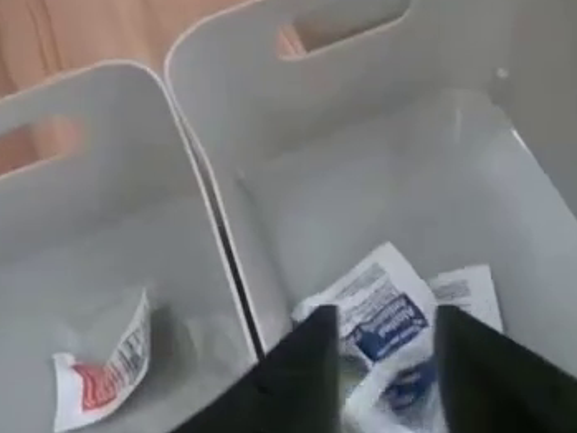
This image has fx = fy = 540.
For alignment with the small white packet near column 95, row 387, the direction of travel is left.
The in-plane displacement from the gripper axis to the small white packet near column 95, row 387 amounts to 11.0 centimetres left and 7.6 centimetres down.
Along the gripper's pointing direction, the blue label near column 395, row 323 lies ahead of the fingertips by 7.7 centimetres.
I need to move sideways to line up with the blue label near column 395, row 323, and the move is 0.9 centimetres right.
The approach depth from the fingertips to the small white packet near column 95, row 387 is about 8.1 centimetres.
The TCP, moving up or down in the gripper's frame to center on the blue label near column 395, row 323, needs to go 4.4 centimetres down.
